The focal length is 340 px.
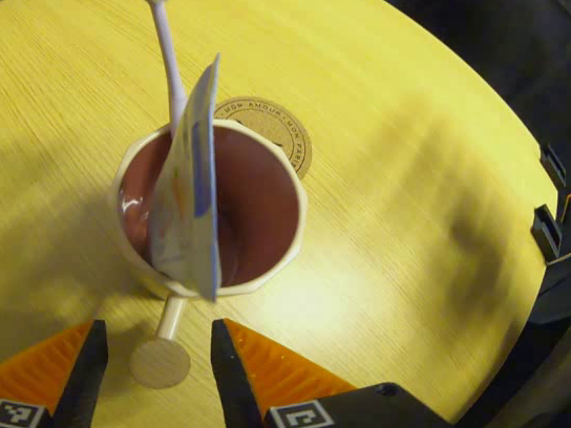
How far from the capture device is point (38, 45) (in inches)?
8.26

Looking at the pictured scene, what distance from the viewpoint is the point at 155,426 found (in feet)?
0.55

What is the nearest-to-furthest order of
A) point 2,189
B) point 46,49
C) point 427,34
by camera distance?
point 2,189, point 46,49, point 427,34

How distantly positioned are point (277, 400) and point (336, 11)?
0.49 m

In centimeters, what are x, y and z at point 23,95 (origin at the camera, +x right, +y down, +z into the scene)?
(-20.4, -10.9, 19.3)

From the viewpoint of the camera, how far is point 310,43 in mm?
336

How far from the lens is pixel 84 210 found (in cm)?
19.2

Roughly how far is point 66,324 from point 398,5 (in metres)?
1.07

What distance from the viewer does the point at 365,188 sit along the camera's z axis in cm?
28.9

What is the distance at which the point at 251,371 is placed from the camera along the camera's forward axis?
10.8 centimetres

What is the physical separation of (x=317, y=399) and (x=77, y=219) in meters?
0.19

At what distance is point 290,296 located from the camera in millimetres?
230

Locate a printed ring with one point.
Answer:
(275, 128)

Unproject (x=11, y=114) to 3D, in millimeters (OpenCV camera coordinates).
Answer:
(-208, -87, 185)

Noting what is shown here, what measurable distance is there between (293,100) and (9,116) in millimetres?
247

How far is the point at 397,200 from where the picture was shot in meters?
0.30

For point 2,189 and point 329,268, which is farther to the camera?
point 329,268
